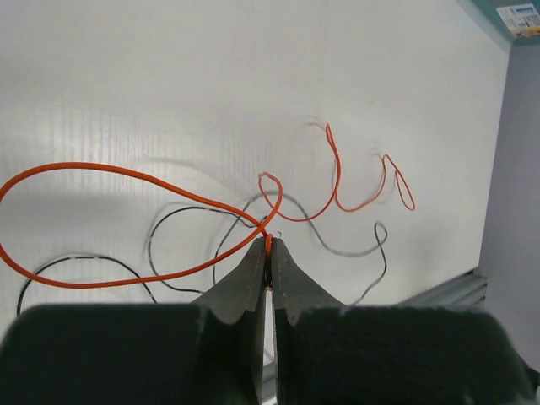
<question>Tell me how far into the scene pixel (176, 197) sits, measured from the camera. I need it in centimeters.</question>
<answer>23.4</answer>
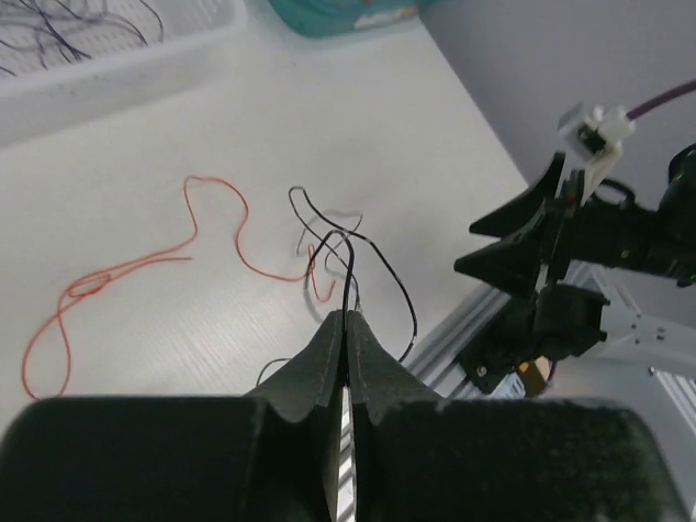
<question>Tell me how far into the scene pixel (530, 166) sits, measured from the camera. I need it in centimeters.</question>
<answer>81.8</answer>
